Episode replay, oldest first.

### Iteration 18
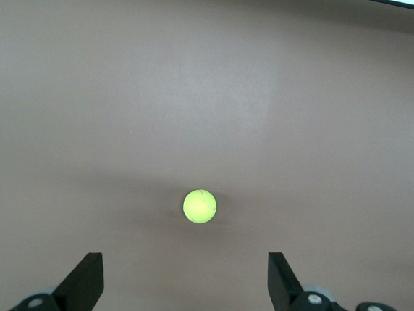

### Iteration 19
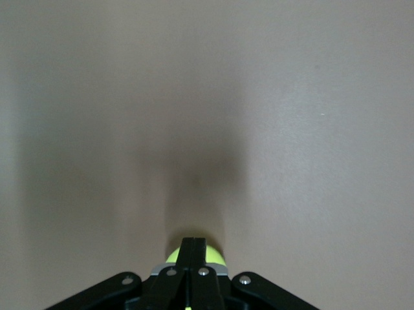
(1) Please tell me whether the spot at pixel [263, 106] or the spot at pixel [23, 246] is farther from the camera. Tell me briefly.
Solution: The spot at pixel [23, 246], it's more distant.
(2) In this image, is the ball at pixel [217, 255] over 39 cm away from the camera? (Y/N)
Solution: N.
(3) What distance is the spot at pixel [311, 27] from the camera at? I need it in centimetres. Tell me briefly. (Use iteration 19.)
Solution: It's about 23.0 cm away.
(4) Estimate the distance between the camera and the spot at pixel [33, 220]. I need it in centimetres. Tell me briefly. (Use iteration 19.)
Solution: Roughly 29.4 cm from the viewpoint.
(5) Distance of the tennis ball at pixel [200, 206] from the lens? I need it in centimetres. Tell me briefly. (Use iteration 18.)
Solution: Approximately 54.3 cm.
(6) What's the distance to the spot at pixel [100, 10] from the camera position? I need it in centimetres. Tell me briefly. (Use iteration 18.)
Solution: Looks like 54.9 cm.
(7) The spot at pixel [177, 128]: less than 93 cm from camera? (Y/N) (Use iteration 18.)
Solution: Y.
